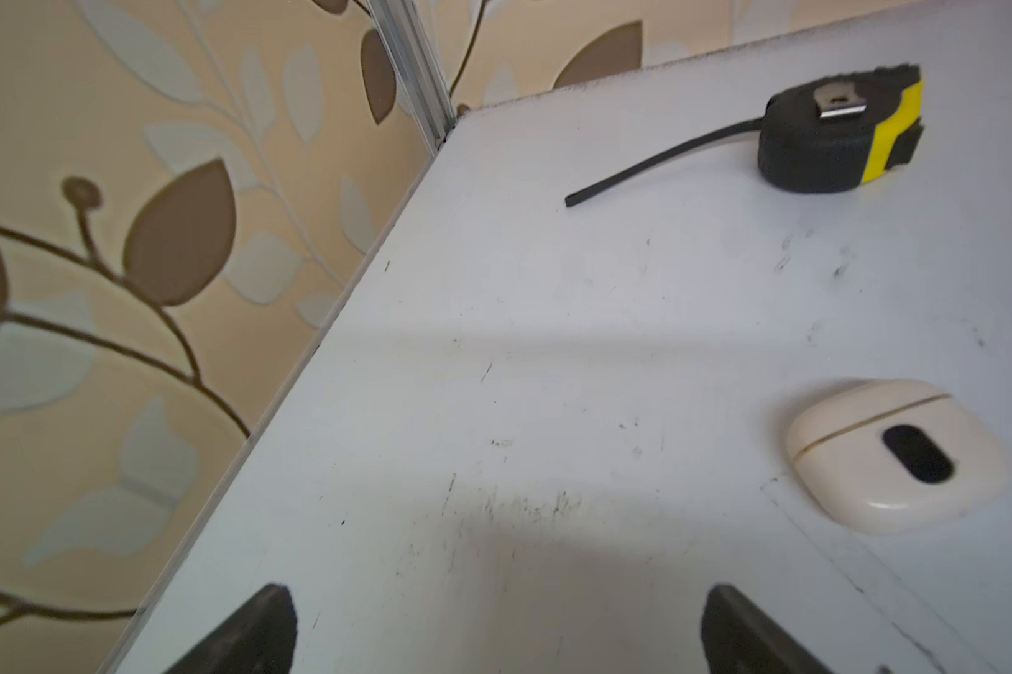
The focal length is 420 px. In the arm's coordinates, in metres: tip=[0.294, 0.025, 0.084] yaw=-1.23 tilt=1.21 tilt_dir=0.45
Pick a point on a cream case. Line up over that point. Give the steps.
Cream case: at (896, 459)
Spot straight below the gripper: (555, 664)
Offset right in the image: about 0.122 m
Offset up in the image: about 0.045 m
Image right, in the arm's axes = (cos(yaw), sin(yaw)) = (cos(-1.23), sin(-1.23)) = (0.334, -0.942)
Image up, in the arm's axes = (-sin(yaw), cos(yaw)) = (0.942, 0.334)
Move = offset right * image right + offset up * image up = 0.122 * (0.334, -0.942) + 0.045 * (0.942, 0.334) = (0.083, -0.100) m
New position = tip + move = (0.294, 0.025) + (0.083, -0.100) = (0.377, -0.075) m
Distance to move = sqrt(0.083^2 + (-0.100)^2) = 0.130 m
Lined up before the move (within 0.02 m)? 0.130 >= 0.02, so no
